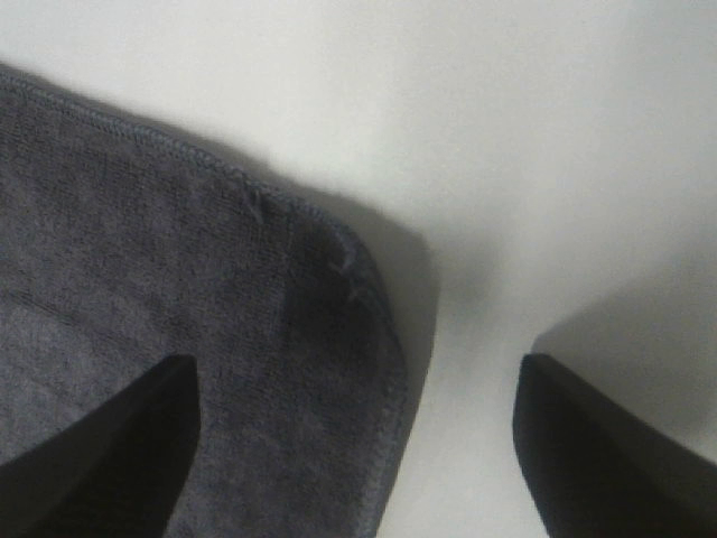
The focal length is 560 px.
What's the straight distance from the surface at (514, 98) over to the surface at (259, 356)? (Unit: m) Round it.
Somewhere around 0.10 metres.

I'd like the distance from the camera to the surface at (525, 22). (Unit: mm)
That's 126 millimetres.

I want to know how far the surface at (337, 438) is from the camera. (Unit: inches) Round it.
It's about 7 inches away.

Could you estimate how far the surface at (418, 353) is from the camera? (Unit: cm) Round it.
It's roughly 15 centimetres from the lens.

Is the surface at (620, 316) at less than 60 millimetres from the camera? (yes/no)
no

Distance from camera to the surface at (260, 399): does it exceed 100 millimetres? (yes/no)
yes

